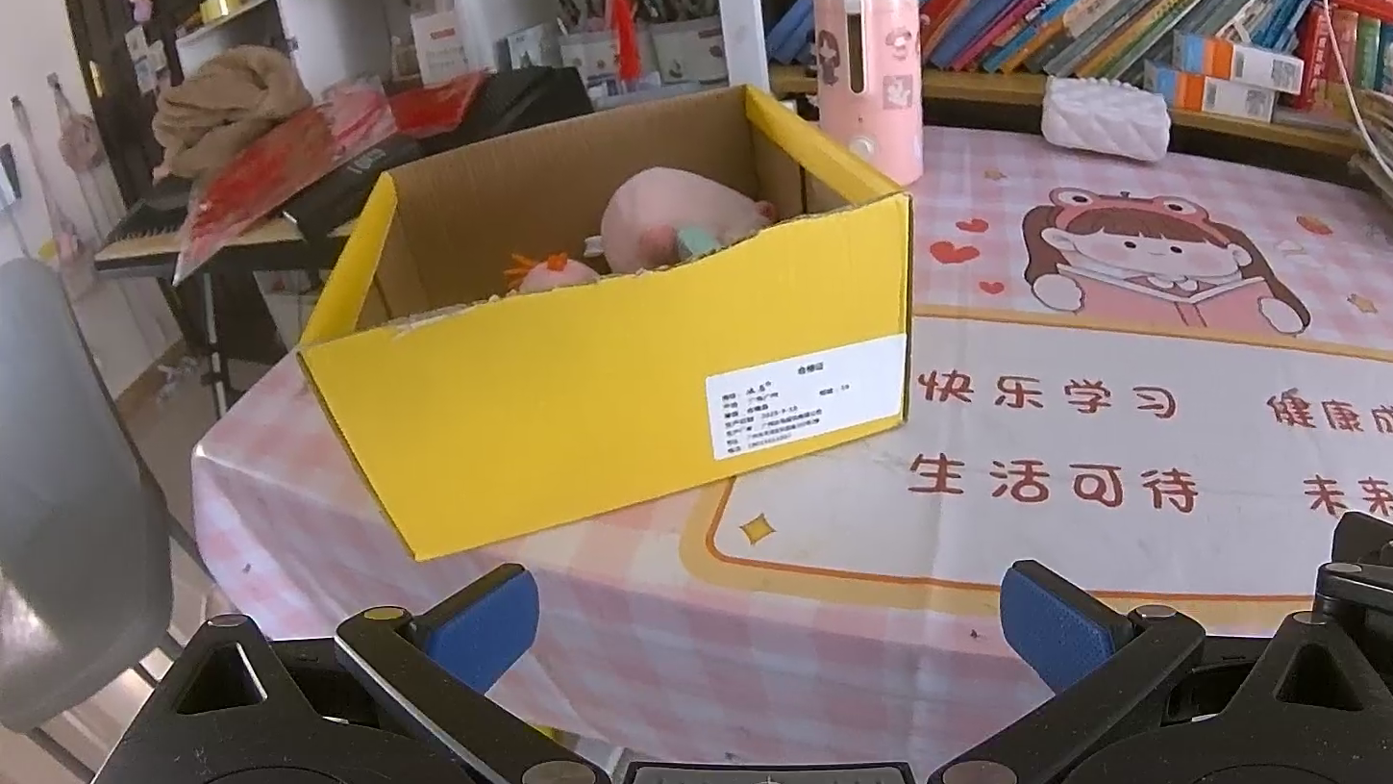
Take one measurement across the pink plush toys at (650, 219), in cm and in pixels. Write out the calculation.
Actual size ≈ 8.5 cm
Endpoints: (600, 237), (736, 189)
Size in the image = √((736 - 600)² + (237 - 189)²) = 144 px
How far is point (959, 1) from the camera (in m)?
0.674
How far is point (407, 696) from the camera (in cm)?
7.0
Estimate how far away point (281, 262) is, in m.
0.648
